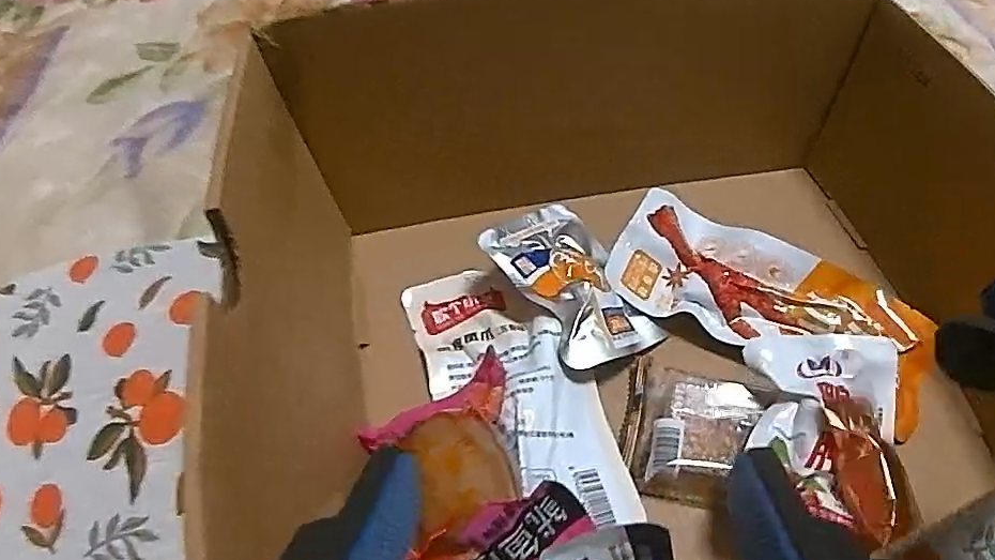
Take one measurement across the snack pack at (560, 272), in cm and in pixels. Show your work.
Physical span ≈ 7.9 cm
Endpoints: (519, 216), (621, 356)
Apparent span = √((621 − 519)² + (356 − 216)²) = 173 px
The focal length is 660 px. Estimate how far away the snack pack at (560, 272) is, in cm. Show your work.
Depth = focal length × physical span ÷ apparent span = 660 × 7.9 ÷ 173 = 30.1 cm
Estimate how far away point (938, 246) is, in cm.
28.9
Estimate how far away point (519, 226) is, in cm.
29.1
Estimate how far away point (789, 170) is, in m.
0.378
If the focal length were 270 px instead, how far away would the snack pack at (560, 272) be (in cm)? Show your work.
Depth = focal length × physical span ÷ apparent span = 270 × 7.9 ÷ 173 = 12.3 cm
